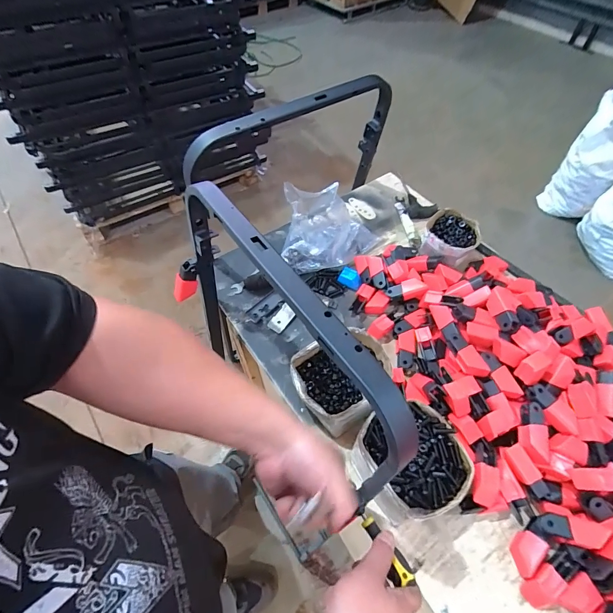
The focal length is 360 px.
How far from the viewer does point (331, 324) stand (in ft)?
1.237

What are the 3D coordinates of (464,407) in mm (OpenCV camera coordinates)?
(267, 172, 605)

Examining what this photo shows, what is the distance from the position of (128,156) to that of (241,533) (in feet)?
5.778

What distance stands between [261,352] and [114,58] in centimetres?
150.8

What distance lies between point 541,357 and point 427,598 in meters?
0.406

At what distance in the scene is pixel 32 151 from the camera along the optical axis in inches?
58.48

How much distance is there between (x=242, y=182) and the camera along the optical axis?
2205 mm

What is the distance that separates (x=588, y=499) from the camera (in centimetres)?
53.0

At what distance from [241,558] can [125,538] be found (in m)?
1.061

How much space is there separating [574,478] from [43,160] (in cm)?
206.6

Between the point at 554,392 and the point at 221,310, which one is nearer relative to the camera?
the point at 554,392

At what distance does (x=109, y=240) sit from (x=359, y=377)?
1976 mm

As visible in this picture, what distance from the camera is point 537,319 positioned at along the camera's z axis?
0.671 metres

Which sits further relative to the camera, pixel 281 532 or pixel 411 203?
pixel 281 532

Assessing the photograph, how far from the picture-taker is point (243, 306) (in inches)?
30.25

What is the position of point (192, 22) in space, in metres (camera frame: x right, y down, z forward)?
(-0.502, -1.255, 1.578)

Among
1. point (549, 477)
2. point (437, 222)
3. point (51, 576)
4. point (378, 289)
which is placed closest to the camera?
point (51, 576)

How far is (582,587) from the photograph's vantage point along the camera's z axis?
1.599ft

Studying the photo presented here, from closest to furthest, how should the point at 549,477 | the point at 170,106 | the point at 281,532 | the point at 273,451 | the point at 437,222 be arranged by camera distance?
the point at 273,451 < the point at 549,477 < the point at 437,222 < the point at 281,532 < the point at 170,106

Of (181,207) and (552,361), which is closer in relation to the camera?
(552,361)

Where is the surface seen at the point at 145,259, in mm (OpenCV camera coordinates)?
(-845, -247, 1870)

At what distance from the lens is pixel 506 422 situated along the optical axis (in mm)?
571

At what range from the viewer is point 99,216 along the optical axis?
1845 millimetres
